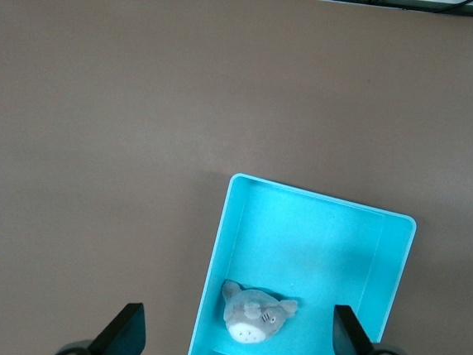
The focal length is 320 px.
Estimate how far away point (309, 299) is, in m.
0.521
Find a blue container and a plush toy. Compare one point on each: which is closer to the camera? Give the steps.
Blue container: pixel (323, 251), depth ≈ 51.2 cm
Plush toy: pixel (253, 314), depth ≈ 45.9 cm
Compare the depths: 45.9 < 51.2
Closer to the camera: plush toy
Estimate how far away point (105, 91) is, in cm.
53.7
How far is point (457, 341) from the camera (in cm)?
49.7
